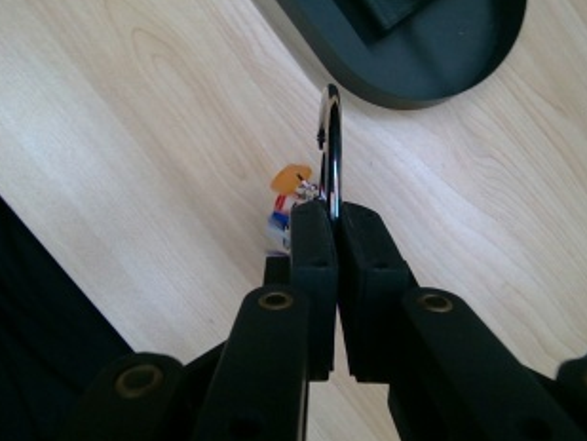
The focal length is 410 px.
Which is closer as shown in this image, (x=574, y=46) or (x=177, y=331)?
(x=177, y=331)

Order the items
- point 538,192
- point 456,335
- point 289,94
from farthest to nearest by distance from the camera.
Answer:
1. point 538,192
2. point 289,94
3. point 456,335

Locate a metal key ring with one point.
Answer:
[329, 137]

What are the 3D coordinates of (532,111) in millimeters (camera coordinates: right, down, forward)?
(186, -85, 317)

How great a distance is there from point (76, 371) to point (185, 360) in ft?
0.266

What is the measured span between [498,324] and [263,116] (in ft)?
0.783

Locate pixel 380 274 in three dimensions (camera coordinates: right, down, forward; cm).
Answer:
(1.7, 1.0, 7.9)

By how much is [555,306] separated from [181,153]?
0.310 m

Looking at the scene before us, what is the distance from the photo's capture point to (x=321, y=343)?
0.082m

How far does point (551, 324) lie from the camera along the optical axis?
12.71 inches

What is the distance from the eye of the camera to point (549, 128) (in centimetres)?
31.9

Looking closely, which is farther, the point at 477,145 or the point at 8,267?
the point at 477,145

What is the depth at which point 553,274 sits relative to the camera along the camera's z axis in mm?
322

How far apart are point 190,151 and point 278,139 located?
0.062 metres

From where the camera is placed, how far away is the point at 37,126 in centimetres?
27.7

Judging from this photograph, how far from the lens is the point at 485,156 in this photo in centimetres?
31.3

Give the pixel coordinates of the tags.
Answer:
(285, 198)

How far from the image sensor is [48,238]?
278mm

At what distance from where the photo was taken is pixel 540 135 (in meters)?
0.318
